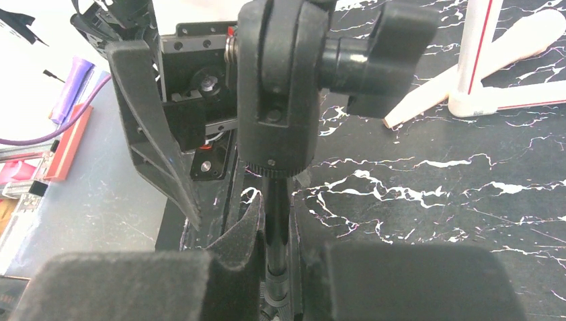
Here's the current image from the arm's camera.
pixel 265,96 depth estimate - 8 cm
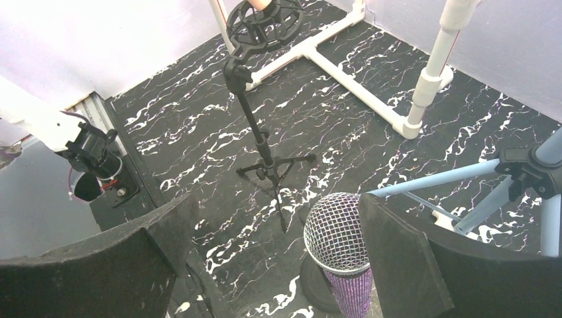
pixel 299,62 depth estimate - 77 cm
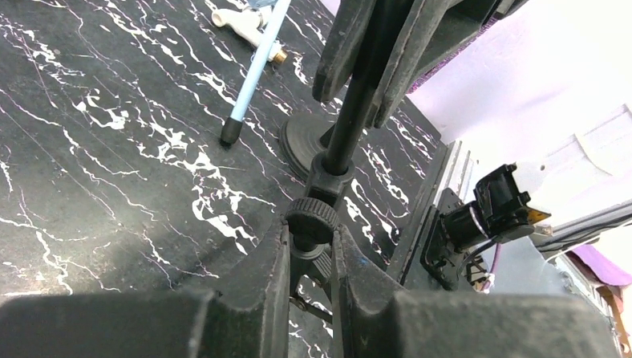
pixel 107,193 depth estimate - 28 cm
